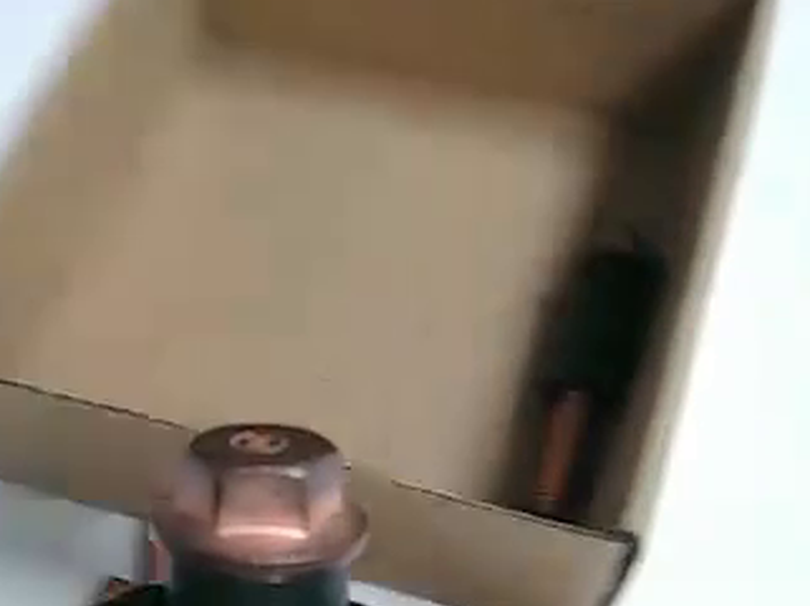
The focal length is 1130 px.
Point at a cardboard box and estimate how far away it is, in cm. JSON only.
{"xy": [301, 193], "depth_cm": 31.9}
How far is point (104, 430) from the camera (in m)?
0.239
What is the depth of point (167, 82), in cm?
32.7
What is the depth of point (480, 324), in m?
0.291
